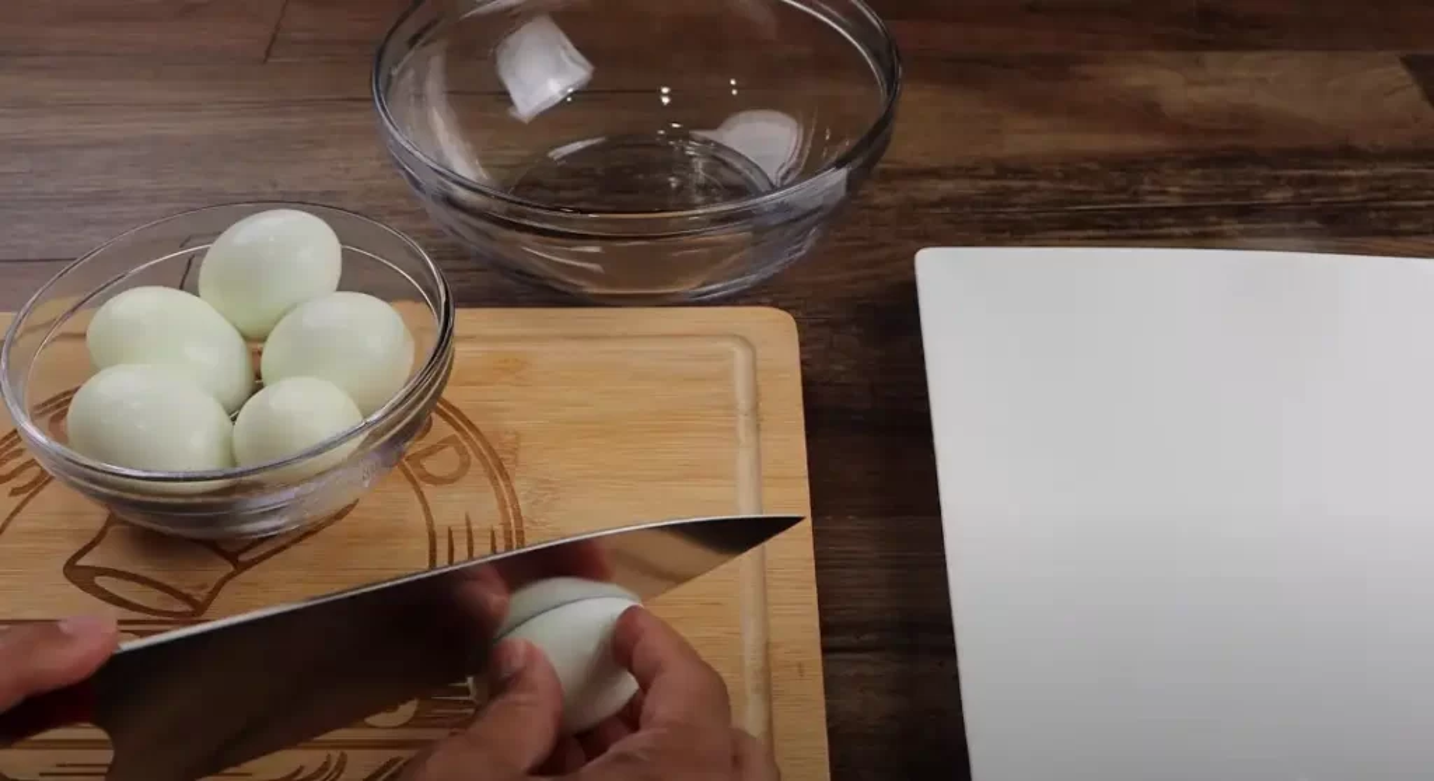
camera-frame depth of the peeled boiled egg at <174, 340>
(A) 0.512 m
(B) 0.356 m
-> (A) 0.512 m
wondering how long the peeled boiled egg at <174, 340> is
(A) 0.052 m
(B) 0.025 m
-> (A) 0.052 m
